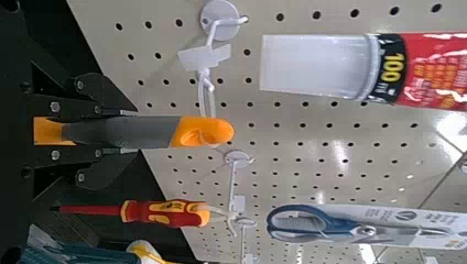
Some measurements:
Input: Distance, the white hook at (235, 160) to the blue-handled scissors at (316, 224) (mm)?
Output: I get 125 millimetres.
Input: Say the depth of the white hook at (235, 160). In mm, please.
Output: It's 315 millimetres away.
